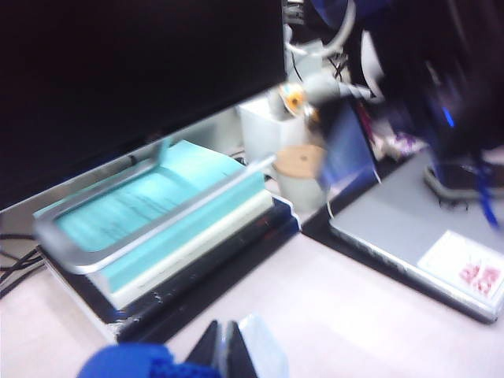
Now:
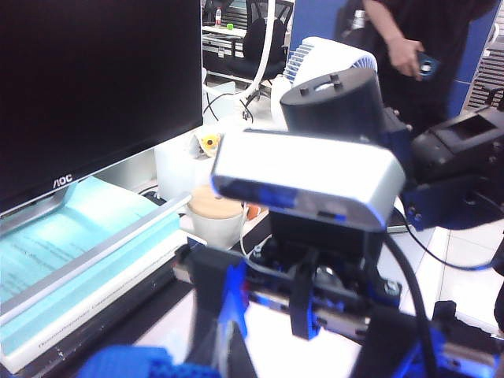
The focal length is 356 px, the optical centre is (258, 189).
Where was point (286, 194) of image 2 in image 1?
moved
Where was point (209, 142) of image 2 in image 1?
[294, 101]
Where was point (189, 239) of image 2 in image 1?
[274, 199]
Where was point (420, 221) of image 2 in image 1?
moved
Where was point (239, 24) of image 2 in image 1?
out of view
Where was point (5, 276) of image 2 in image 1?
[109, 225]
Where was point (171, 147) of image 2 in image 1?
[256, 110]
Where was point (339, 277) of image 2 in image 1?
moved
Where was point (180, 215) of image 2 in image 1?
[266, 177]
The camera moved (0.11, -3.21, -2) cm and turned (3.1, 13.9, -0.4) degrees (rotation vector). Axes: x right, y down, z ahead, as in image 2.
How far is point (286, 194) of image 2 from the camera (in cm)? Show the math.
Match in image 1: it moved, so can't triangulate
Estimated depth ≈ 14.1 cm
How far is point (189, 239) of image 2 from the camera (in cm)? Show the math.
Match in image 1: (274, 199)
Lens distortion: small
Without the rotation = (274, 199) rotated by (-3.1, -13.9, 0.4) degrees = (186, 219)
Parallax in y = 219 - 239 = -20 px
Pixels from centre = 219 - 189 = 30 px
Depth = (focal length * move down - pixels from centre * move ahead) / parallax = (356 * (-3.21) - 30 * (-2)) / (-20) = (-1142.76 - (-60)) / (-20) = -1082.76 / (-20) = 54.1 cm
